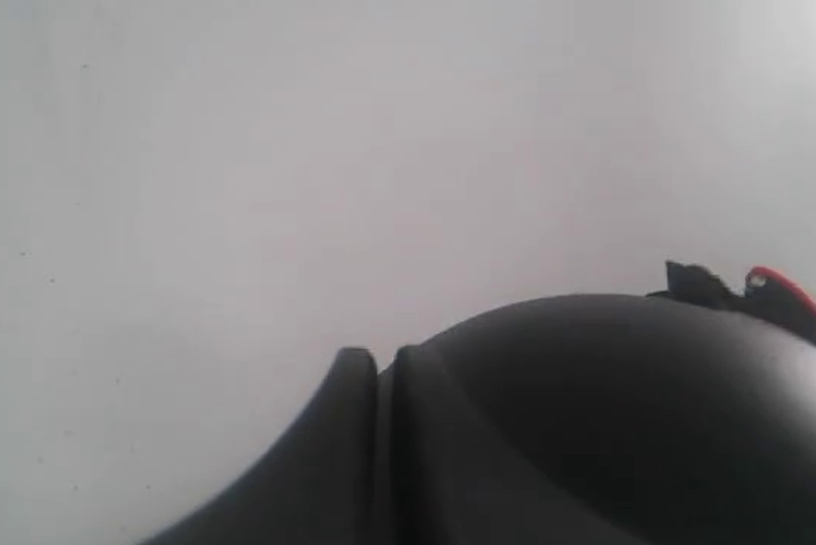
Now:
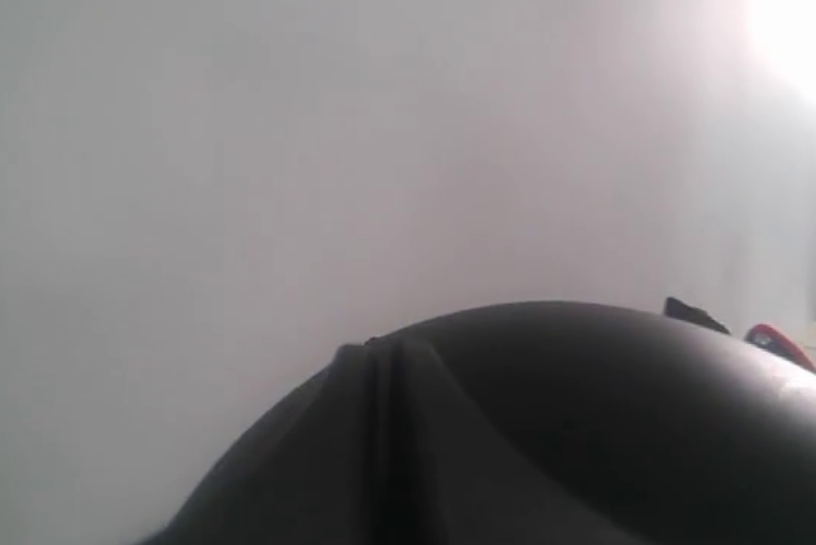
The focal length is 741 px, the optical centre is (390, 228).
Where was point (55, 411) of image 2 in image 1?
hidden
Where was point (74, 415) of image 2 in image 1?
hidden
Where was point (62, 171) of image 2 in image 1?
[276, 286]
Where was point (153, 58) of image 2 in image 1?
[337, 179]
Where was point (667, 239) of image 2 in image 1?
out of view
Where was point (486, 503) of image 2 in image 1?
on the gripper
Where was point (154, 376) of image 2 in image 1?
hidden
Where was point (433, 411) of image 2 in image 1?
on the gripper
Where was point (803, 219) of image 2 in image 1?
out of view
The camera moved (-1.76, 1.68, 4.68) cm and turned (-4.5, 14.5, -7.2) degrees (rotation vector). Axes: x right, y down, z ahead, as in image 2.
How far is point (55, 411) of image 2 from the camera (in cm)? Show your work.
In image 1: hidden, so can't triangulate
Depth by eye ≈ 47.7 cm
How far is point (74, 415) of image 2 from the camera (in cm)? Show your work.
In image 1: hidden, so can't triangulate
Depth by eye ≈ 48.5 cm
